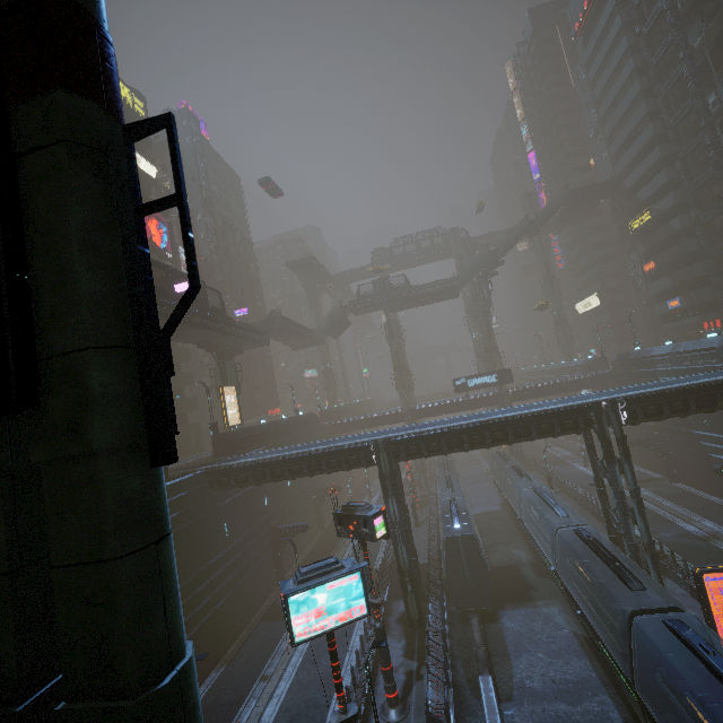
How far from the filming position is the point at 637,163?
158 ft

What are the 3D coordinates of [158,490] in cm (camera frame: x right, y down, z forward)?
(-196, 125, 350)

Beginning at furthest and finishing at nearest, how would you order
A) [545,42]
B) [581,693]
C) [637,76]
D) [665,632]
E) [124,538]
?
[545,42] > [637,76] > [581,693] > [665,632] > [124,538]

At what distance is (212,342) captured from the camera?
120ft

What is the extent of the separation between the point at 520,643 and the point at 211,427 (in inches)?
1076

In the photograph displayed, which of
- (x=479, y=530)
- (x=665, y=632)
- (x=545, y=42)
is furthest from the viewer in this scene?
(x=545, y=42)

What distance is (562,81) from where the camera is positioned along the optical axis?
71125 mm

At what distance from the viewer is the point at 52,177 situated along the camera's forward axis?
3.40 m

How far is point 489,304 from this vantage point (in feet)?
181

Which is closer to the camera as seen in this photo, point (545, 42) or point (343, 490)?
point (343, 490)

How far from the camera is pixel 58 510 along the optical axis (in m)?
3.21

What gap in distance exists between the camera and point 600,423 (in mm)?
21453

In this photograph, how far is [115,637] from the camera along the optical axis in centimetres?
302

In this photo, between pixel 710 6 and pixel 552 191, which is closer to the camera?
pixel 710 6

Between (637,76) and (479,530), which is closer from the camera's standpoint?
(479,530)

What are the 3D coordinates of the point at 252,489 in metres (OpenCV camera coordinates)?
(-9.38, 11.03, 31.09)

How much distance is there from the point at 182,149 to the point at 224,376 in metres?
38.6

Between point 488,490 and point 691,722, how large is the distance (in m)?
40.9

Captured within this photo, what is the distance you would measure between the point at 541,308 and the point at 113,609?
61.2 metres

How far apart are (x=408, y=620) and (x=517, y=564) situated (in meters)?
12.3

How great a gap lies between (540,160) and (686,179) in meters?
39.9

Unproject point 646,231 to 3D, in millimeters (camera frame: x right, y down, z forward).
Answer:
(38763, -17731, 49125)

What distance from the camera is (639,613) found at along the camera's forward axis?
45.3ft
